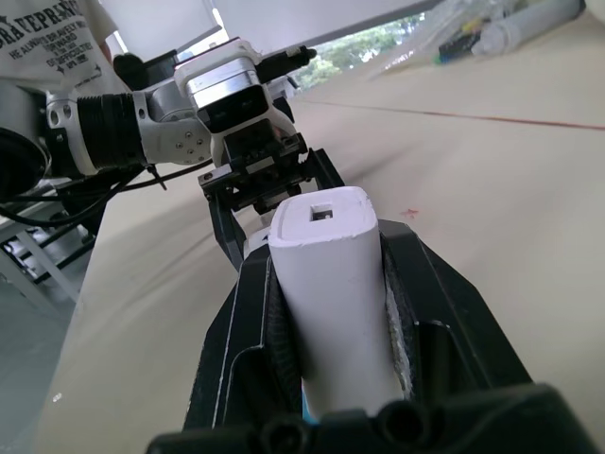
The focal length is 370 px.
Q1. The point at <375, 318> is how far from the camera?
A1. 75mm.

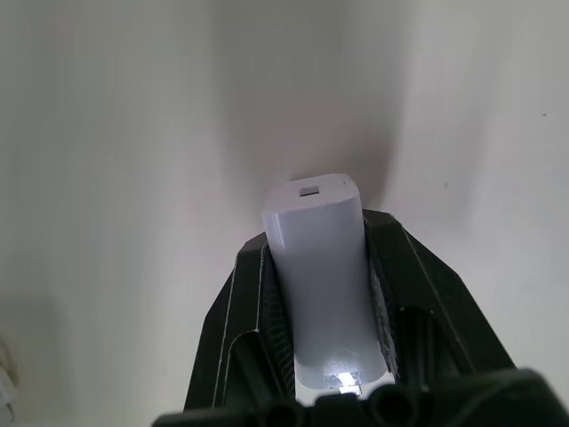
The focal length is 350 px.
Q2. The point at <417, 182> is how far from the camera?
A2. 97mm.

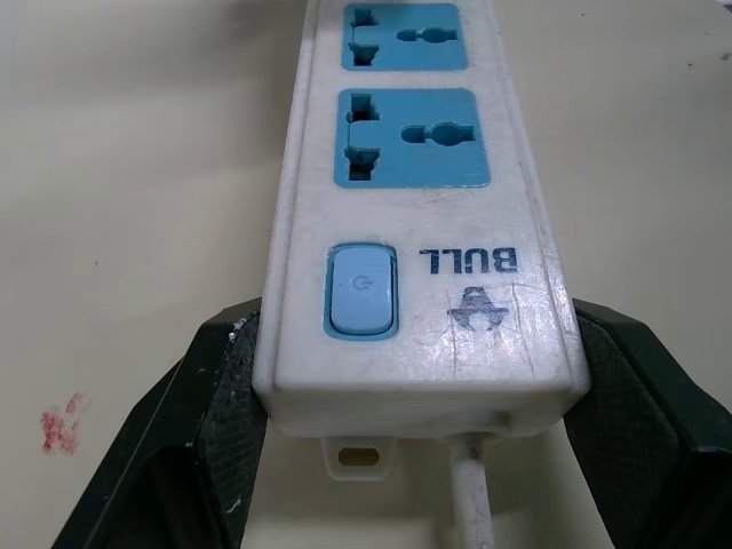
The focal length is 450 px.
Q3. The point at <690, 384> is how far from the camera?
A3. 63mm.

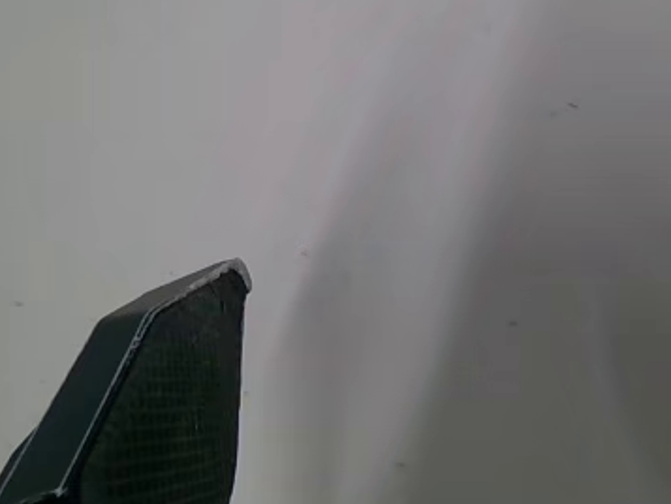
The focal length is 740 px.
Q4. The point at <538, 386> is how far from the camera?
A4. 129mm.

